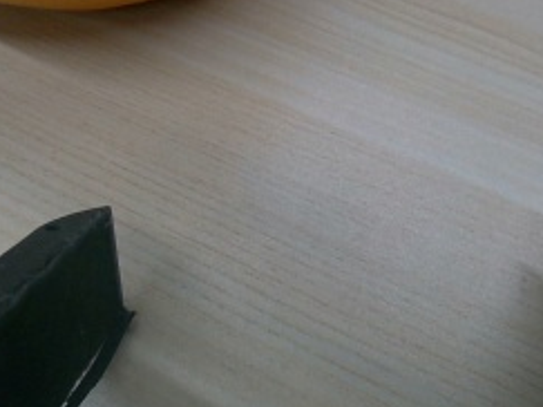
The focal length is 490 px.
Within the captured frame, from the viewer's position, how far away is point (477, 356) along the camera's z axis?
0.092 meters

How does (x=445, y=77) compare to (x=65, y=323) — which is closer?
(x=65, y=323)

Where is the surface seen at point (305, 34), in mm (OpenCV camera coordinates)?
(9, -46, 132)

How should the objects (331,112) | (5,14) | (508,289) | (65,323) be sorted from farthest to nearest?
(5,14) > (331,112) > (508,289) > (65,323)

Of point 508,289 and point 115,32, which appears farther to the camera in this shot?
point 115,32

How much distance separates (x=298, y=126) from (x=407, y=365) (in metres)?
0.060

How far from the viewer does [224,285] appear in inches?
3.99

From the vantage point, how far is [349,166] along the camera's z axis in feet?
0.369

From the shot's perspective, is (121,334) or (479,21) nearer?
(121,334)

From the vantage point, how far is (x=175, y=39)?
13.3 centimetres

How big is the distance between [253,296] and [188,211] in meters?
0.025

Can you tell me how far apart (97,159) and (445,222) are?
0.082m

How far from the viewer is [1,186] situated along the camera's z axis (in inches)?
4.54

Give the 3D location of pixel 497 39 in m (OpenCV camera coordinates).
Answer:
(0.062, -0.045, 0.128)

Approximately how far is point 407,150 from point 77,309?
0.079 meters

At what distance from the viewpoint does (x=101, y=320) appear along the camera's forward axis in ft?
0.255

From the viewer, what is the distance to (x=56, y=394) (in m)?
0.066

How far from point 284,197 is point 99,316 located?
48 mm

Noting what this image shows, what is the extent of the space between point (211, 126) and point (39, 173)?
0.041m

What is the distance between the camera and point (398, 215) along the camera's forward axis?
0.106 meters

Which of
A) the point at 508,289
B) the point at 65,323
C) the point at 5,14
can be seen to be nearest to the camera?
the point at 65,323

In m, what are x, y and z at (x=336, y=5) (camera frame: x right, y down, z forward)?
(0.019, -0.056, 0.136)

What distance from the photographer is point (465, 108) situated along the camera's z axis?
118 mm
